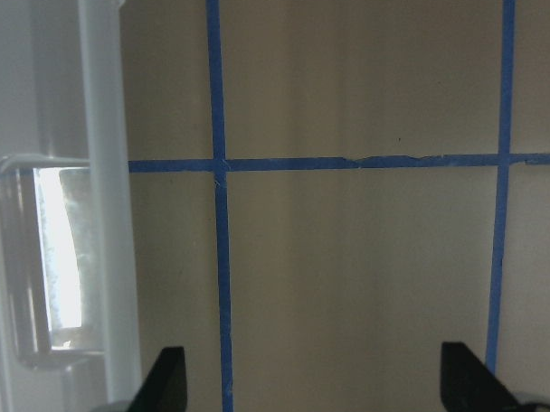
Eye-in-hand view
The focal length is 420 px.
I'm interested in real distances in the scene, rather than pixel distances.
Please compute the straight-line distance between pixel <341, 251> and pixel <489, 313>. 14.7 centimeters
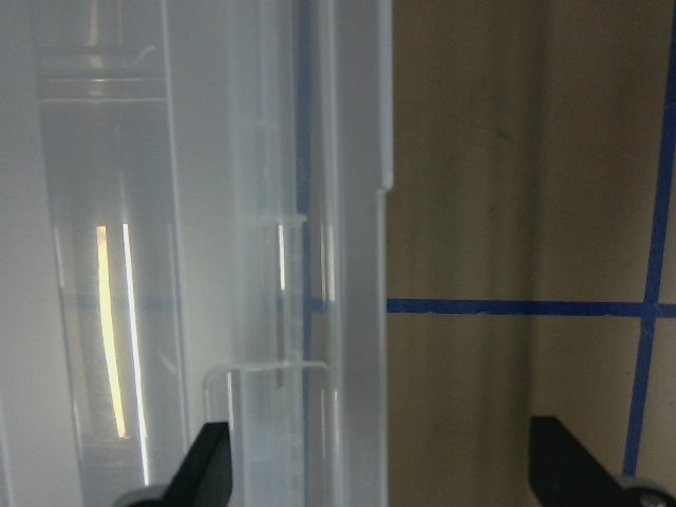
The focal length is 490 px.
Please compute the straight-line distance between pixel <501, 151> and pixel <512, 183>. 2.2 centimeters
